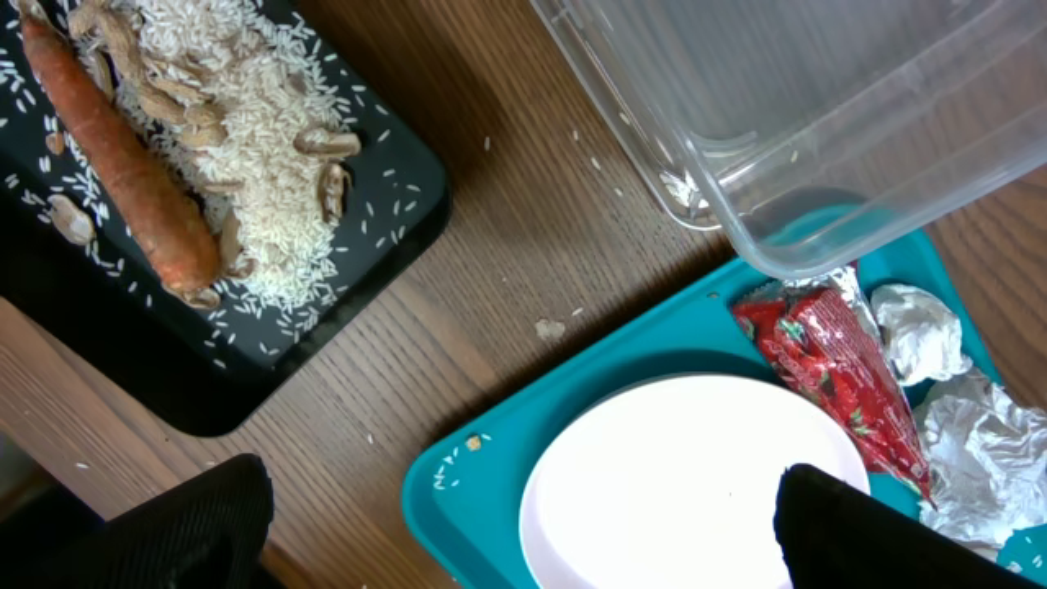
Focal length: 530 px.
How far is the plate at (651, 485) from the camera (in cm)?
27.4
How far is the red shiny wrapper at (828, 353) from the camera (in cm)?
26.0
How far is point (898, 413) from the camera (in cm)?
25.1
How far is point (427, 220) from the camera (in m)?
0.253
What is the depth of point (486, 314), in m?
0.275
